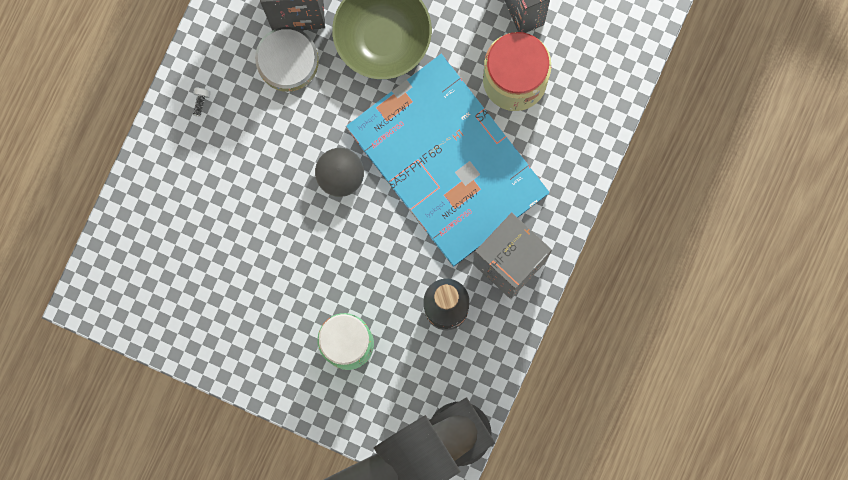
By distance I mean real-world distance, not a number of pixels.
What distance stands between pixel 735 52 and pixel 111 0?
3.541 ft

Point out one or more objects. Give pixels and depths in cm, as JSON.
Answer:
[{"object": "box", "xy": [511, 255], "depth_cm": 270.4}, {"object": "ball", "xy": [339, 172], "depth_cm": 284.7}]

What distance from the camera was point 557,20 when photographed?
2.931 metres

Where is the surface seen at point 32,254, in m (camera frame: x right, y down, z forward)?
(-0.669, 0.025, 3.637)

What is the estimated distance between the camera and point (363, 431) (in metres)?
2.880

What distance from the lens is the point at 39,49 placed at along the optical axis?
3671mm

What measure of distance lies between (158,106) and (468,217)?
45.3cm

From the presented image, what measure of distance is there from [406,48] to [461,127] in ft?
0.444

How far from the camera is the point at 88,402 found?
11.848 feet

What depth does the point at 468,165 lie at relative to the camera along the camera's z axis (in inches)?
113.93

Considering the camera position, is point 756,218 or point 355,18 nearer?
point 355,18

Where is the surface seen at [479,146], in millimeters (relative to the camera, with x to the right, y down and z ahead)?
(76, -127, 2896)

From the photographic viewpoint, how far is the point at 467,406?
275.8 cm

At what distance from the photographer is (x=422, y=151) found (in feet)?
9.503

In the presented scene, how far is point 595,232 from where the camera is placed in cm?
363.0

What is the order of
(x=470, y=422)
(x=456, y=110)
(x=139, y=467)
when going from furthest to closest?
1. (x=139, y=467)
2. (x=456, y=110)
3. (x=470, y=422)

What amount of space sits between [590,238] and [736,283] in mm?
259

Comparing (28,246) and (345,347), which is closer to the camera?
(345,347)
